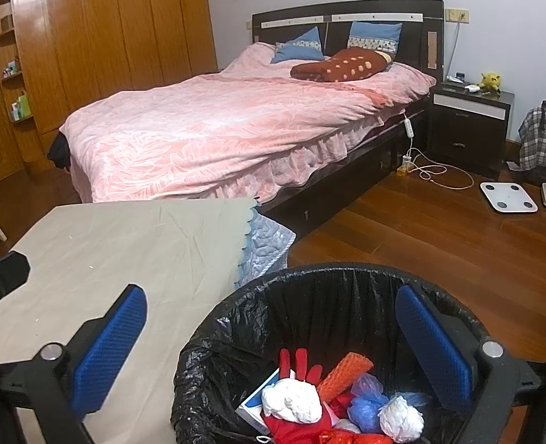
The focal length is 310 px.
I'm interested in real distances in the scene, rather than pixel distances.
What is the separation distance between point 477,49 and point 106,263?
2.212m

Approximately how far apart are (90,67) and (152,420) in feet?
11.219

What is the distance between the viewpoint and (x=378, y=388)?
1.083 ft

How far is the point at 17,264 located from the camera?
0.118 metres

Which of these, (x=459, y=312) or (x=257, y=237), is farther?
(x=257, y=237)

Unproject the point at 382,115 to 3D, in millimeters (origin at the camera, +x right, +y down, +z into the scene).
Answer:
(550, -524, 1424)

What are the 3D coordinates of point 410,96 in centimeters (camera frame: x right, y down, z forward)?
(80.0, -71.0, 156.4)

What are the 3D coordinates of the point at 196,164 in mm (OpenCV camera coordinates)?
(-232, -171, 905)

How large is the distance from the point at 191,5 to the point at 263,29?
3.840 feet

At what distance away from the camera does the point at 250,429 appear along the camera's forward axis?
13.59 inches

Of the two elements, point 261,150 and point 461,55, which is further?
point 461,55

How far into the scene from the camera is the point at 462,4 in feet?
4.435

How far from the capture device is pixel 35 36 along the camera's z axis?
1969 mm

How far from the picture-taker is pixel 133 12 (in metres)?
2.586

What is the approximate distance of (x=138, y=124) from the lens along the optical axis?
3.799 feet

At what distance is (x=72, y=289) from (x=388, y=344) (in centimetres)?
50.7

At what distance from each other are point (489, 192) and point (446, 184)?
0.255 m

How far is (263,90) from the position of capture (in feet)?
4.963

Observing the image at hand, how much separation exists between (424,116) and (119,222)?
5.752ft

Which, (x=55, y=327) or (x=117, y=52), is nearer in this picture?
(x=55, y=327)

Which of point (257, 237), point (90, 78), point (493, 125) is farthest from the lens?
point (90, 78)

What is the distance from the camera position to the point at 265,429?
1.098 feet

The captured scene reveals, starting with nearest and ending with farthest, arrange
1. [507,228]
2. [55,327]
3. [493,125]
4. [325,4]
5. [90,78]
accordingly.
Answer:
[55,327] < [507,228] < [493,125] < [325,4] < [90,78]
